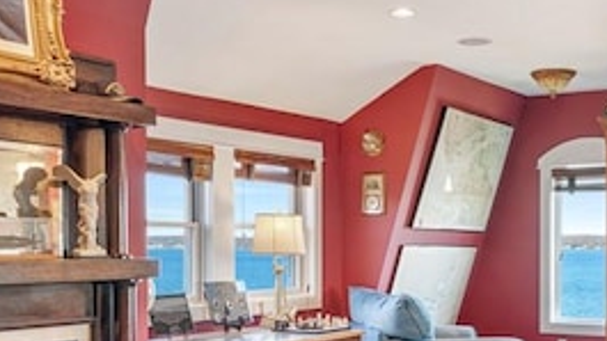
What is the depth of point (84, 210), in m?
3.55
